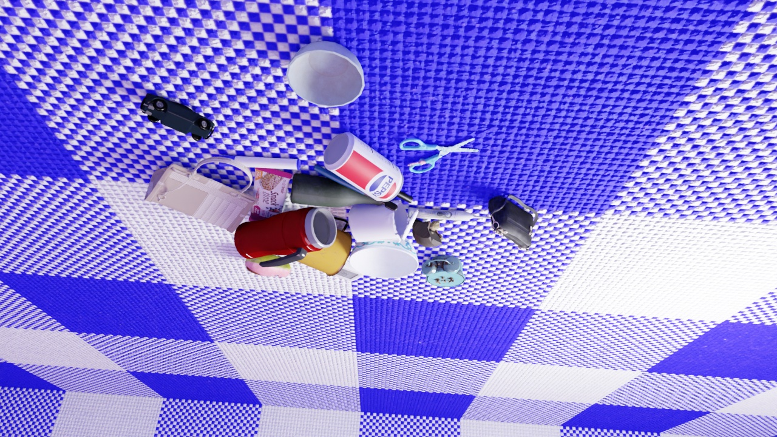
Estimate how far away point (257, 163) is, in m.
0.972
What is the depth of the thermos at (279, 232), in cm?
107.2
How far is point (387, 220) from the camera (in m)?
1.026
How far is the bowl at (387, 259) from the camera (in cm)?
117.3
